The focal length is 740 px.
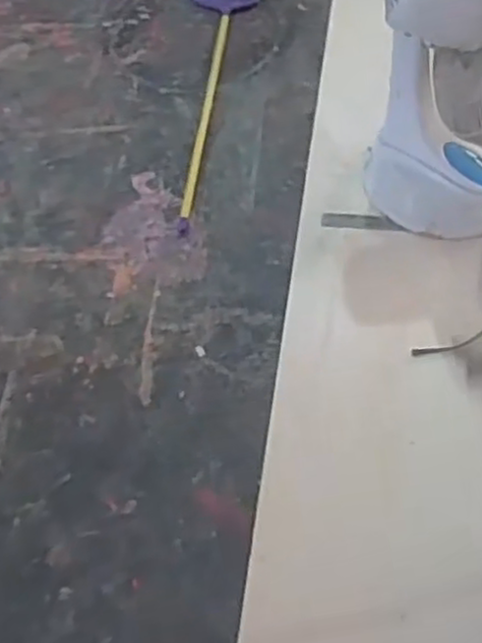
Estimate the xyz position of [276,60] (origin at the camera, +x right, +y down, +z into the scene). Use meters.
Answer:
(0.117, -0.851, 2.296)

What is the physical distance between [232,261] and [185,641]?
0.883 metres

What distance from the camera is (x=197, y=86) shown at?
7.683 feet

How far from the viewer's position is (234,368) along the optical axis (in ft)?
5.966

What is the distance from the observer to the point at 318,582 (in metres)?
0.977

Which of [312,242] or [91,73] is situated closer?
[312,242]

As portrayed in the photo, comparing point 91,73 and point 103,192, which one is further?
point 91,73

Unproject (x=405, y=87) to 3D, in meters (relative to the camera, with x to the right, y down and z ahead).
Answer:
(0.262, -0.373, 1.109)

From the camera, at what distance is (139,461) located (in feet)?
5.790

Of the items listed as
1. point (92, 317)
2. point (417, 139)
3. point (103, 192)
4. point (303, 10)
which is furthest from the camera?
point (303, 10)

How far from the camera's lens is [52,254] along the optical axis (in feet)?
6.837

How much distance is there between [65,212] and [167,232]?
1.040 ft

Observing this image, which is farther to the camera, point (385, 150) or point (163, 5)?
point (163, 5)

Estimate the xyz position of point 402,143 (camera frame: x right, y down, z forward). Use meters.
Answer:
(0.271, -0.300, 1.178)

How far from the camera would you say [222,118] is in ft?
7.294

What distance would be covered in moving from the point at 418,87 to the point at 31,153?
150.4 cm

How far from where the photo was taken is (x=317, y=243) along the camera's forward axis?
1.211m

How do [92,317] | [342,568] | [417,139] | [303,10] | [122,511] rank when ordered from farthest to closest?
[303,10] → [92,317] → [122,511] → [417,139] → [342,568]

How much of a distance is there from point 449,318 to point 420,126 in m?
0.312

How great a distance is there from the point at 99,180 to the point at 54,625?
3.786ft

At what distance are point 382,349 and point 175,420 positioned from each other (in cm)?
79.4

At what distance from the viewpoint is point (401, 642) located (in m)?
0.916

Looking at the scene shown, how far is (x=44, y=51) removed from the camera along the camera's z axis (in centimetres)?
255.5
